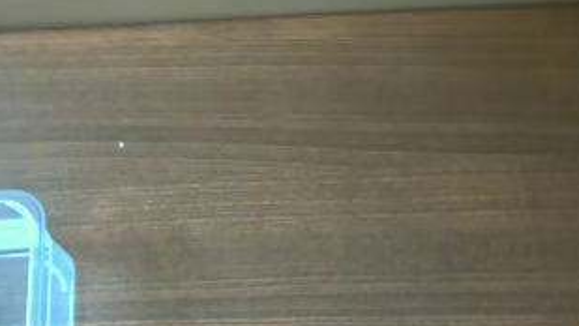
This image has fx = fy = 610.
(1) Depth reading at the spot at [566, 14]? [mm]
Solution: Somewhere near 518 millimeters.
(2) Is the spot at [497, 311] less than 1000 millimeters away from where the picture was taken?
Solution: yes
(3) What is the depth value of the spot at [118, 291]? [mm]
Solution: That's 422 millimeters.
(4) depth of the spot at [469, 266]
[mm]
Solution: Close to 438 millimeters.
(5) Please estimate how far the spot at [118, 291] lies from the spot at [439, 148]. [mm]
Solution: Roughly 256 millimeters in a straight line.
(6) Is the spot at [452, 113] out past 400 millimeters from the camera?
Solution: yes
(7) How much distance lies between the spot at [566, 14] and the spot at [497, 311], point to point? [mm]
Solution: My estimate is 267 millimeters.
